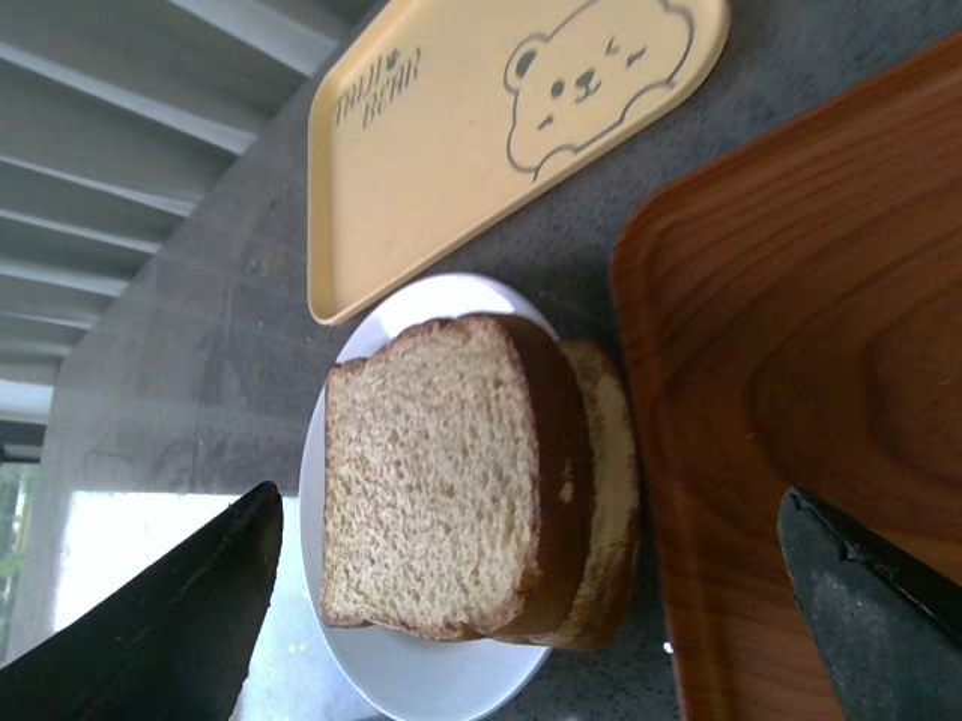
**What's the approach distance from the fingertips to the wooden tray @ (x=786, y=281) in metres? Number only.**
0.119

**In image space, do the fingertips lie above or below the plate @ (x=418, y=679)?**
above

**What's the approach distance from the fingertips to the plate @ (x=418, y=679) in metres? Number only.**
0.082

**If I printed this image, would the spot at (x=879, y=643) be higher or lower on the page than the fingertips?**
lower

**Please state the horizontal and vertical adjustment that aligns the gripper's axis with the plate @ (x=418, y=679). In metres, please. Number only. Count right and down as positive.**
(-0.036, 0.181)

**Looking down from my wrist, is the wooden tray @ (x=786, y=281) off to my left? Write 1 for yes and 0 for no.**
0

